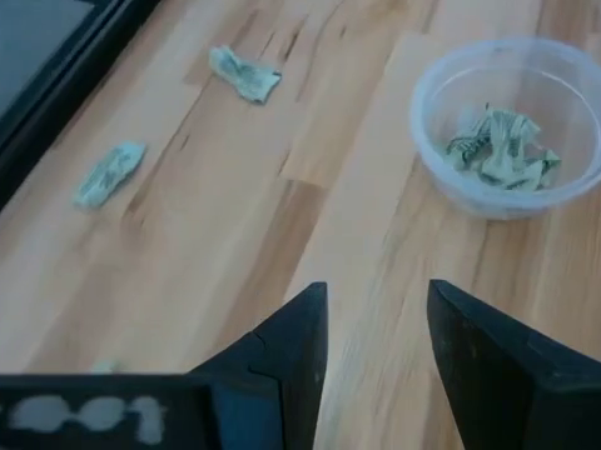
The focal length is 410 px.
- How much should the hand move in the plane normal to the approach direction to point right at the pale green sachet at (254, 79)?
a. left: 7.9 cm, down: 5.8 cm b. left: 7.9 cm, up: 5.8 cm c. right: 7.9 cm, down: 5.8 cm d. right: 7.9 cm, up: 5.8 cm
- b
- Determine if the end effector, advanced 50 cm along its pointing direction, would still be short of the pale green sachet at (254, 79).
a. No b. Yes
- a
